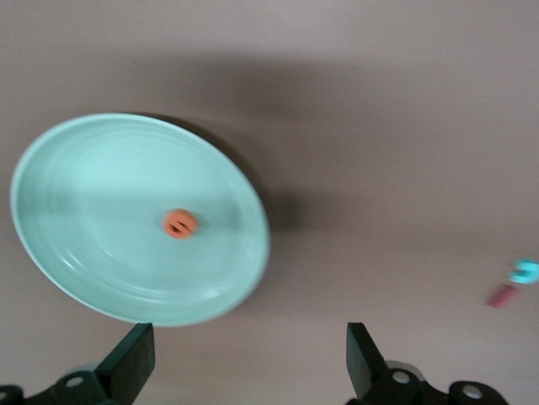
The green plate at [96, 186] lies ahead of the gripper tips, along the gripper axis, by 0.103m.
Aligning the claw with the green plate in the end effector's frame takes 0.131m left and 0.070m up.
